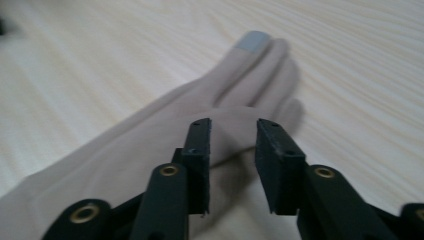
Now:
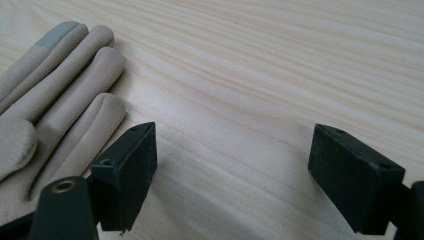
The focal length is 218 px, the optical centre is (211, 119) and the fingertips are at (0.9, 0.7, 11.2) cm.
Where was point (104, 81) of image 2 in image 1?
[290, 86]
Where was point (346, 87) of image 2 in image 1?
out of view
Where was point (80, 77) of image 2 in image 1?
[272, 80]
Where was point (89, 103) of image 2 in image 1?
[280, 102]
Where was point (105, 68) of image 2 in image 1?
[291, 76]
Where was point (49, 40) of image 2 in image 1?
[248, 46]
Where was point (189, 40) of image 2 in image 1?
[344, 60]
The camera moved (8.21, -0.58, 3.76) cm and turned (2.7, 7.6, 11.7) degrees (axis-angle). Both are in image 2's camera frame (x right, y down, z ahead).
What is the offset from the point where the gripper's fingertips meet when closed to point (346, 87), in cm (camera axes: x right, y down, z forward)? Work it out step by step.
In image 1: out of view, so can't triangulate
Depth ≈ 12.9 cm
Right of the camera = (x − centre x) × depth ÷ focal length = (346 − 211) × 12.9 ÷ 218 = 8.0 cm
Down from the camera = (y − centre y) × depth ÷ focal length = (87 − 119) × 12.9 ÷ 218 = -1.9 cm
Offset = (right, down, depth) − fingertips = (8.0, -1.9, 12.9) − (0.9, 0.7, 11.2) = (7.1, -2.6, 1.7) cm
If I closed now, would that point be between the fingertips? no
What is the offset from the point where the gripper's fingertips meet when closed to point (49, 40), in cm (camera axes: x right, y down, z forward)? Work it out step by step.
In image 1: (248, 46)
Lens distortion: small
Corrected for the turn = (248, 46) rotated by (-2.7, -7.6, -11.7) degrees = (205, 55)
Parallax in x = 205 − 49 = 156 px
Pixels from centre = 205 − 211 = -6 px
Depth = (focal length × move right − pixels from centre × move ahead) ÷ parallax = (218 × 8.21 − (-6) × 3.76) ÷ 156 = (1789.78 − (-22.56)) ÷ 156 = 1812.34 ÷ 156 = 11.6 cm
Right of the camera = (x − centre x) × depth ÷ focal length = (49 − 211) × 11.6 ÷ 218 = -8.6 cm
Down from the camera = (y − centre y) × depth ÷ focal length = (40 − 119) × 11.6 ÷ 218 = -4.2 cm
Offset = (right, down, depth) − fingertips = (-8.6, -4.2, 11.6) − (0.9, 0.7, 11.2) = (-9.5, -4.9, 0.4) cm
If I closed now, would that point be between the fingertips? no
